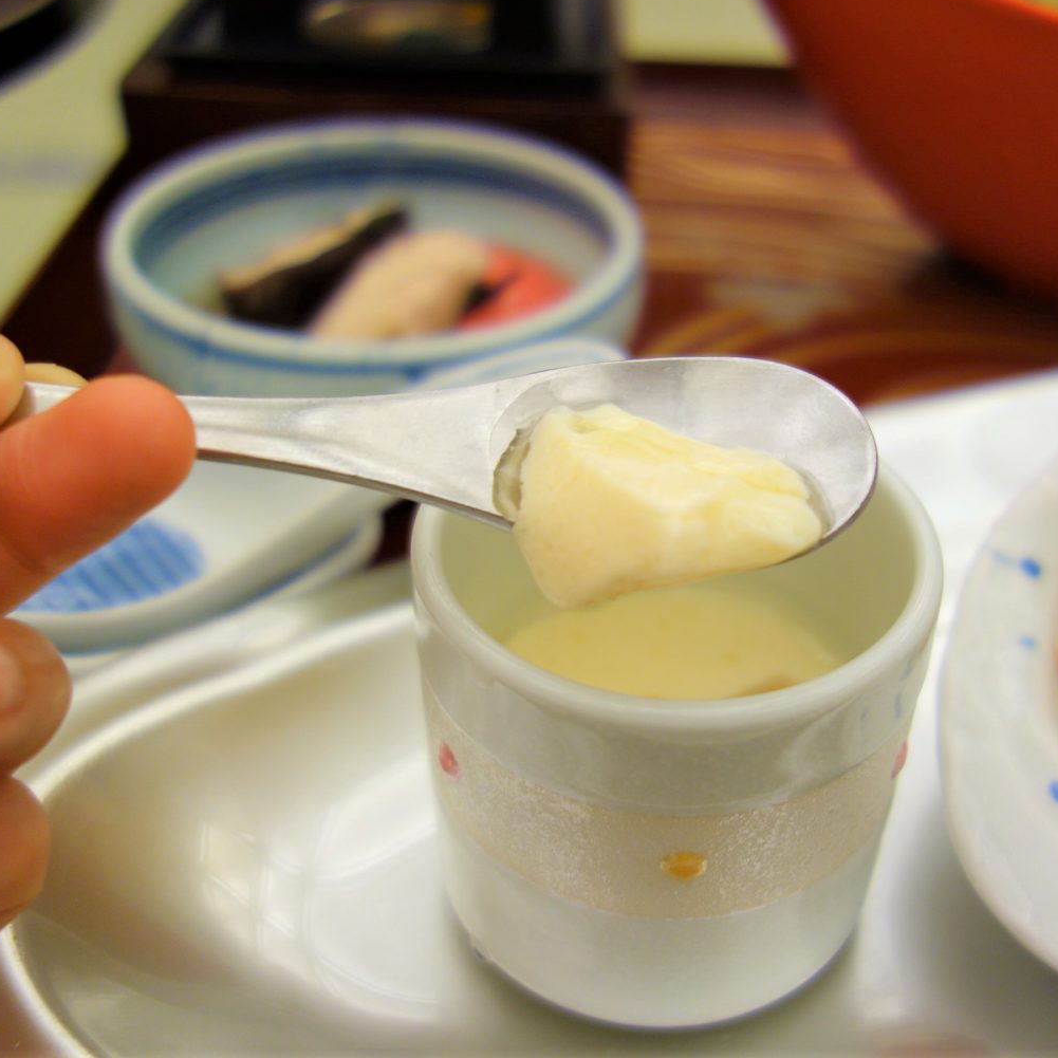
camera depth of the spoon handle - 8.2 inches
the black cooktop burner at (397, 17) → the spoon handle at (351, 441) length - 10.6 inches
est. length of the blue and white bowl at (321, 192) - 4.8 inches
